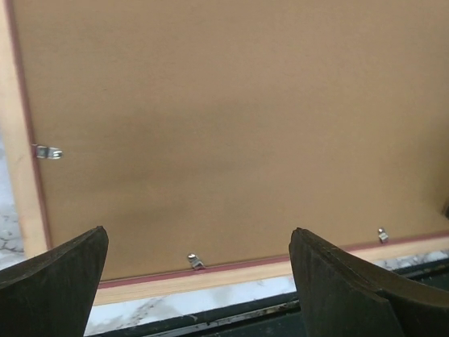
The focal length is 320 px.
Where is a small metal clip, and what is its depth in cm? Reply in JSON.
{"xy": [43, 152], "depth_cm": 22.7}
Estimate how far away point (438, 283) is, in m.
0.382
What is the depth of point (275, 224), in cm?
29.5
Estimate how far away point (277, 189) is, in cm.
28.6
